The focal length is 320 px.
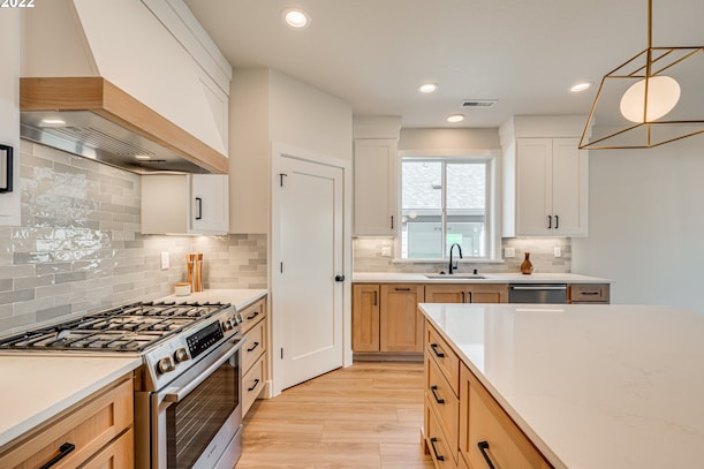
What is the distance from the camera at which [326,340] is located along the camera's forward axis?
3.03 metres

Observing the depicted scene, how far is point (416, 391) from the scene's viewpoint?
2.74 m

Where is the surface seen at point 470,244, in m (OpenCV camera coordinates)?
(1.50, 0.13, 4.03)

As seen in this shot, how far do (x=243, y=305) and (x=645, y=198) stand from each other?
183 inches

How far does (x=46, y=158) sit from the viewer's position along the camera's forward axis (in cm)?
144

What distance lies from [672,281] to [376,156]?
3.82 m

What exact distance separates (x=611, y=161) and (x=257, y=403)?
460 cm

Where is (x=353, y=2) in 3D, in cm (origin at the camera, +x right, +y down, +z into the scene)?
(1, -136, 189)

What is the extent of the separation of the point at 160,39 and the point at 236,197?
1187mm

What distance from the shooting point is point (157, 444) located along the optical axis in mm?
1105

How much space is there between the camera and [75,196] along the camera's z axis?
1.60m

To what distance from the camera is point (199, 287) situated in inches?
97.3

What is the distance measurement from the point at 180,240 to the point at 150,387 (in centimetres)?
162

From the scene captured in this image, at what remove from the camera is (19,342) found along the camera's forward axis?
115cm

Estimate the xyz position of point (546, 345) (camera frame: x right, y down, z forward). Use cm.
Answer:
(72, 41, 117)

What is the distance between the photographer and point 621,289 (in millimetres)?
3815

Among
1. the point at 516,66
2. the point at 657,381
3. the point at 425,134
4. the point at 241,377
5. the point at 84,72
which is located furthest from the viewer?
the point at 425,134

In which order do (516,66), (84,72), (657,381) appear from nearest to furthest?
(657,381), (84,72), (516,66)

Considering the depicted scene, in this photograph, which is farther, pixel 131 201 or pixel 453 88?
pixel 453 88

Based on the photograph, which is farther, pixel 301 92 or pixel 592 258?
pixel 592 258

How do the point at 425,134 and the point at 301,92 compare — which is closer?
the point at 301,92

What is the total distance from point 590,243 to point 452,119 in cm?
223

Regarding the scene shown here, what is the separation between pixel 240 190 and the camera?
2604 millimetres
